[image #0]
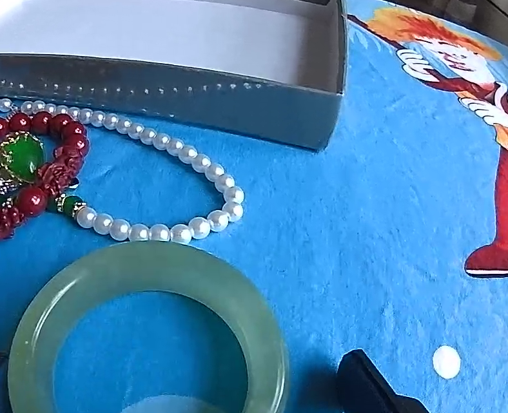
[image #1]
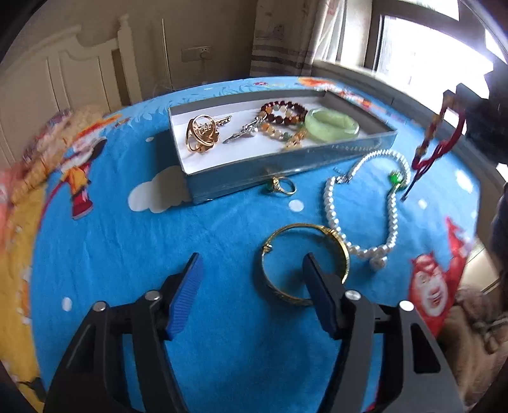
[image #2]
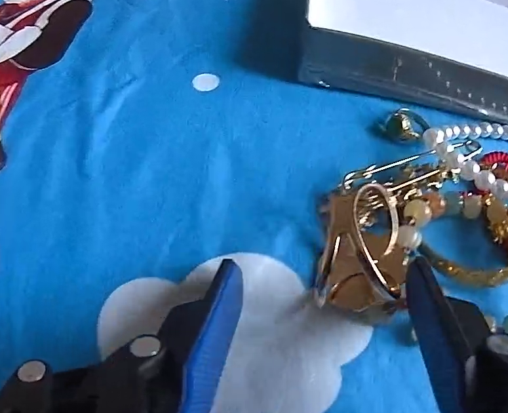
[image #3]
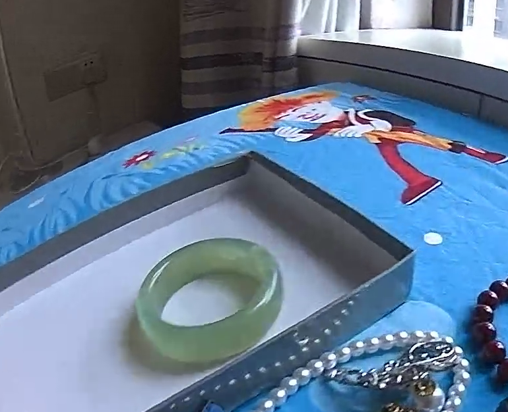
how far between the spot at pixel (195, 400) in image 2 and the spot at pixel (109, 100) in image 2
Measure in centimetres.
14.4

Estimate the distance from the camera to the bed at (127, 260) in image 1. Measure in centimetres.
12.3

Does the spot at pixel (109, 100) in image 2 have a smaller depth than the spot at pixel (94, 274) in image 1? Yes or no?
no

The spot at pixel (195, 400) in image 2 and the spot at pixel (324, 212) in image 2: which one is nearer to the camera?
spot at pixel (195, 400) in image 2

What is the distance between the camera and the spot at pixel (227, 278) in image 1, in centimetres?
12.0

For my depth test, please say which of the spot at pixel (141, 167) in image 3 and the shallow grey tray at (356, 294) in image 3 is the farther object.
spot at pixel (141, 167) in image 3

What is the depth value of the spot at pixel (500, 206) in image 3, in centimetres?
26.4

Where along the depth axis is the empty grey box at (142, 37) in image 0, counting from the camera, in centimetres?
24.0

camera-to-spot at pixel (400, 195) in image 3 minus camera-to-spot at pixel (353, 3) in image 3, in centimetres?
-49.5

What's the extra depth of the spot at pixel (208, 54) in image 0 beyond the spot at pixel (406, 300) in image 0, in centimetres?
9.2

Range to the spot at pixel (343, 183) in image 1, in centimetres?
18.0

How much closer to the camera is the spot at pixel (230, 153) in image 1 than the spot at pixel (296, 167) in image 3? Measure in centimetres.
15.3

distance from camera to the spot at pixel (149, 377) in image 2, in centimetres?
7.3

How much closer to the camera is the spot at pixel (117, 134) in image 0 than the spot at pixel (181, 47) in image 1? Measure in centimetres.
57.4

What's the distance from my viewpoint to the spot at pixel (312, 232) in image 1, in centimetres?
14.3

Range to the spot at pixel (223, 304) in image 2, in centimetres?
10.5

